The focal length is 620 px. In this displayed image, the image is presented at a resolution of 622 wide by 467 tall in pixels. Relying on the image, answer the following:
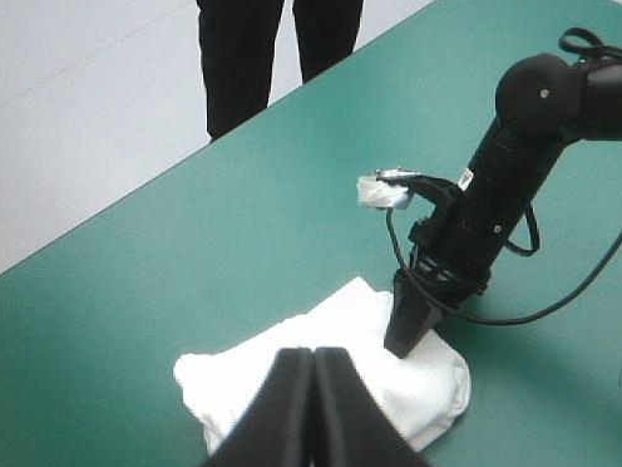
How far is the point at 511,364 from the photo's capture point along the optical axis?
21.50 inches

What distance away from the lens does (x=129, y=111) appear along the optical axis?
7.003 feet

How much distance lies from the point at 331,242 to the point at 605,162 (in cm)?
30.3

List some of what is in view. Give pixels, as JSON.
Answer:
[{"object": "folded t-shirt", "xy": [369, 382]}]

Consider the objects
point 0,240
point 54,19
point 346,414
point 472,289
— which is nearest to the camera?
point 346,414

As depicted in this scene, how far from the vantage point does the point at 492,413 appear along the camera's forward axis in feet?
1.717

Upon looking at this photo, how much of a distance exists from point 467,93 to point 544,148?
0.348 metres

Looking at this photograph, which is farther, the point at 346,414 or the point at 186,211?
the point at 186,211

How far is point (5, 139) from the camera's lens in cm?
214.1

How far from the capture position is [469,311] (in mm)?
584

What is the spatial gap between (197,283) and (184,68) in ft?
5.705

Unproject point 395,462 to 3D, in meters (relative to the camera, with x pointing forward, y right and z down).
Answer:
(0.078, 0.011, 0.029)

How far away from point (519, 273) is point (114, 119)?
180.2 centimetres

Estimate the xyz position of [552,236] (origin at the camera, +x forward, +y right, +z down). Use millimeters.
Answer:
(618, 239, 3)

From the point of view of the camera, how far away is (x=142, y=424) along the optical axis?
1.870 feet

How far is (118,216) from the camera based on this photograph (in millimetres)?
735

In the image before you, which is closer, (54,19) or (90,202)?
(90,202)

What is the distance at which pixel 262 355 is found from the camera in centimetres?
56.1
